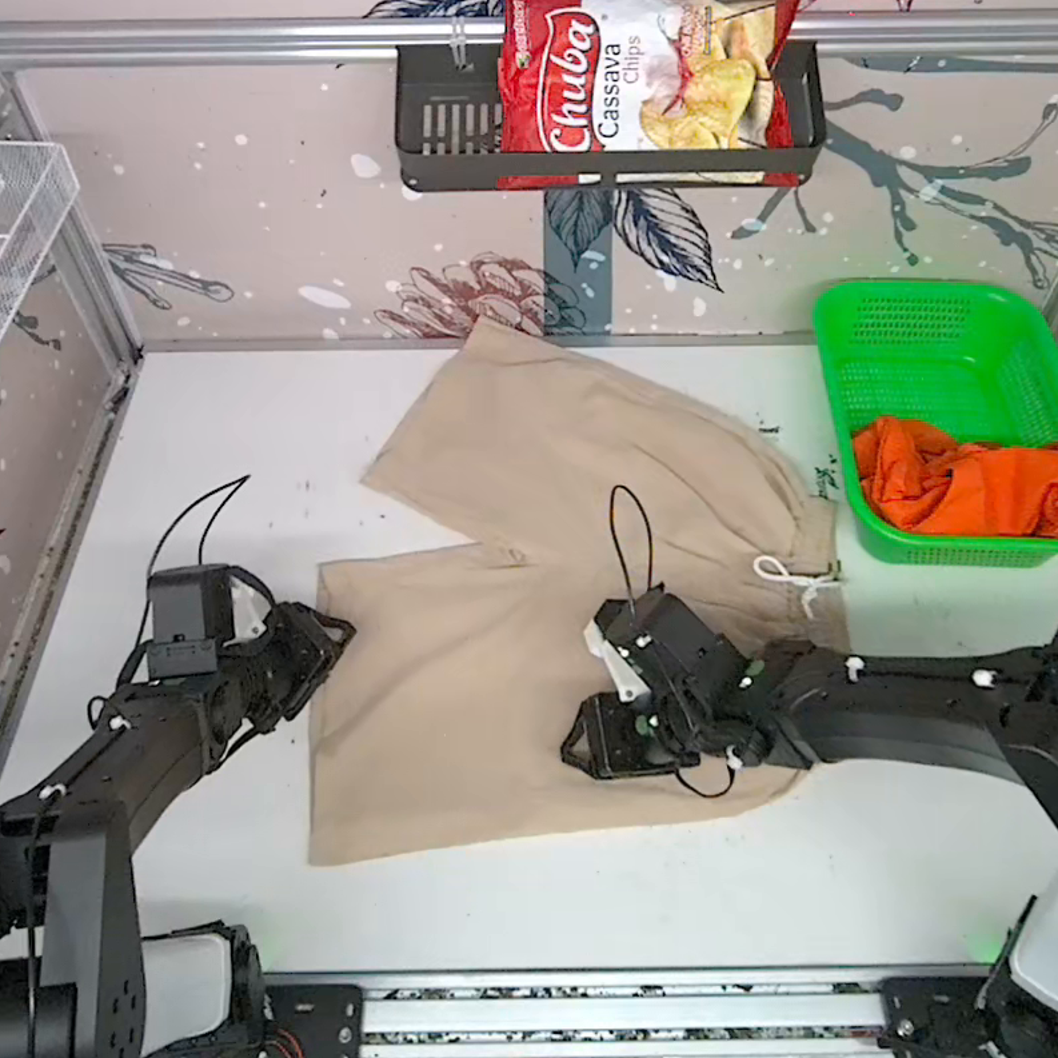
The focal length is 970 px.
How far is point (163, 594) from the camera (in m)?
0.717
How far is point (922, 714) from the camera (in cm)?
54.6
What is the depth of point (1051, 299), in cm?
122.0
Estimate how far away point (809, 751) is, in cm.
63.6
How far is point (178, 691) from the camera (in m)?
0.669
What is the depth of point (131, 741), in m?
0.577
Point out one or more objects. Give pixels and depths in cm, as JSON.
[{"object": "orange shorts", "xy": [914, 475], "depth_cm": 96.9}, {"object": "green plastic basket", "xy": [970, 363], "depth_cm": 119.4}]
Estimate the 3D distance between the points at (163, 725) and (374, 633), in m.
0.362
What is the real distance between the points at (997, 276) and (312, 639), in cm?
92.9
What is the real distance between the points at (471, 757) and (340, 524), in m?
0.301
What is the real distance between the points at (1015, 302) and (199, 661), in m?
0.970
